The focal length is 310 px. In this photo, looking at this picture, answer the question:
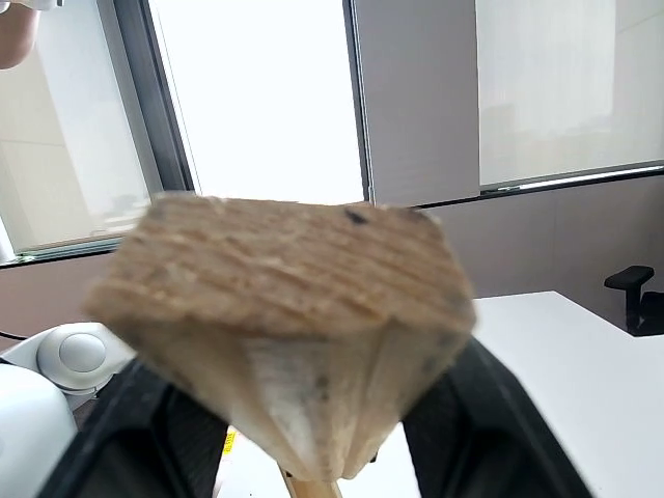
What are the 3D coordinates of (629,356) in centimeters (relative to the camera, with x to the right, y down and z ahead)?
(57.4, 16.6, 58.5)

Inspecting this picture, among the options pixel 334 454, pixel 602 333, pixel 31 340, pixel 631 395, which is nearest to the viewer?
pixel 334 454

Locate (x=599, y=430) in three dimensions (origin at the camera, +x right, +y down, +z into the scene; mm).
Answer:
(401, 235, 452)

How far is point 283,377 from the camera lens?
57 mm

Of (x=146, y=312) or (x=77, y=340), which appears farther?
(x=77, y=340)

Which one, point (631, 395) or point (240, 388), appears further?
point (631, 395)

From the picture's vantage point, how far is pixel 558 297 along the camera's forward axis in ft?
2.776

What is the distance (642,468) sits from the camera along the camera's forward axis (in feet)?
1.264

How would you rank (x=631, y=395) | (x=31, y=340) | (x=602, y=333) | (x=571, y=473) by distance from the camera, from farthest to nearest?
(x=602, y=333), (x=631, y=395), (x=31, y=340), (x=571, y=473)

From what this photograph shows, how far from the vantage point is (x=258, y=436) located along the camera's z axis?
0.075m

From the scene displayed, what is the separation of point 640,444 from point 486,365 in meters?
0.577

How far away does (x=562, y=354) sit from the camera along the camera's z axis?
625 mm

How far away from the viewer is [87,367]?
28.7 cm

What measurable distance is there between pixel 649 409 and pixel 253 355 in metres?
0.686

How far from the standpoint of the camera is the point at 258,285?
0.050 m

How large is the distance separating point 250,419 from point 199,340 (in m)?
0.029

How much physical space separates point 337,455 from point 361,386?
0.037m

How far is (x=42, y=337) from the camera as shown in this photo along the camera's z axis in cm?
28.8

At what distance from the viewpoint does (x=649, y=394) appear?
19.37 inches

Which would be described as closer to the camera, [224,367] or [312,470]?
[224,367]

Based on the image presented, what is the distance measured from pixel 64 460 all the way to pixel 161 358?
0.070 ft

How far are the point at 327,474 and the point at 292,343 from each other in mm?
71

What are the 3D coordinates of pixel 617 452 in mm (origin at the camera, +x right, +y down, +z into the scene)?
(394, 246, 412)
